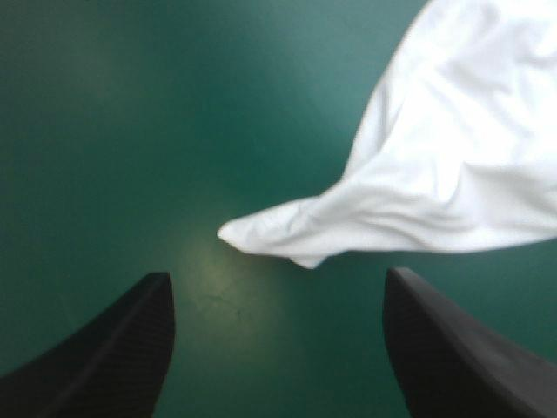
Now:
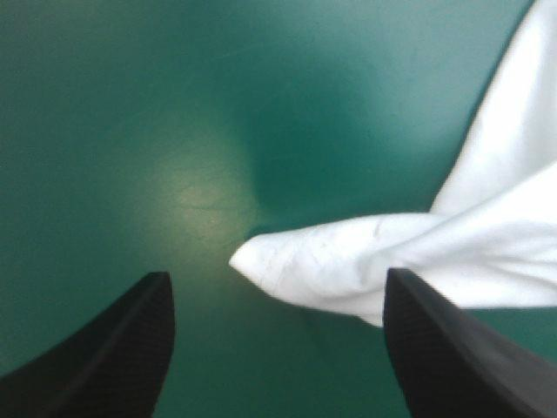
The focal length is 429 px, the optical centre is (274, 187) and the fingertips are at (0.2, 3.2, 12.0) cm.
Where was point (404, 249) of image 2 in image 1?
[307, 209]
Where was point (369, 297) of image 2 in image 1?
[294, 242]
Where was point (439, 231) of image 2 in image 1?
[323, 197]
